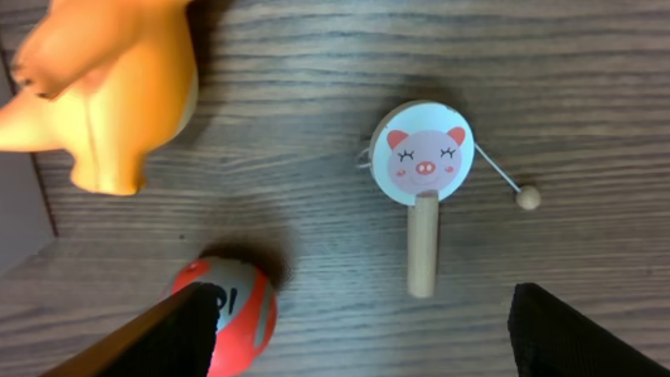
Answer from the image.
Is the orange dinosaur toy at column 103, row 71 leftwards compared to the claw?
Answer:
Yes.
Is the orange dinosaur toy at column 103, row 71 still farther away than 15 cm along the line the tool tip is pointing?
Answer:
No.
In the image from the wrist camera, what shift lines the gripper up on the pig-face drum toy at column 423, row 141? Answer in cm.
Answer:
right by 2.9, up by 0.3
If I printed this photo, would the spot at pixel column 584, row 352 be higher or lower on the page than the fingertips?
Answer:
Lower.
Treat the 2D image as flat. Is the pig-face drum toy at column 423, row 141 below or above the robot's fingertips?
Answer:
Above.
